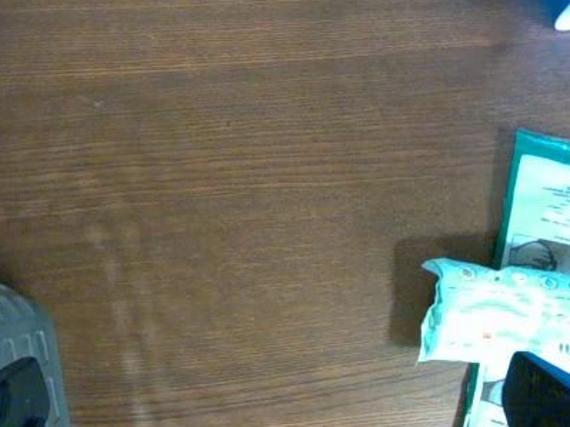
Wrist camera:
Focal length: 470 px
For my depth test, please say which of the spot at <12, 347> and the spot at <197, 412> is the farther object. the spot at <197, 412>
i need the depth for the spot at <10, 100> 36.5 centimeters
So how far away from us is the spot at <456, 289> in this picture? 32.7 centimeters
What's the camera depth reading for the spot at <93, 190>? 36.0 centimeters
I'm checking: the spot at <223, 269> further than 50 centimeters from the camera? no
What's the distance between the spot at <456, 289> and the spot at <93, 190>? 28.1 centimeters
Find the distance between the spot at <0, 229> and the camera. 35.3 centimeters
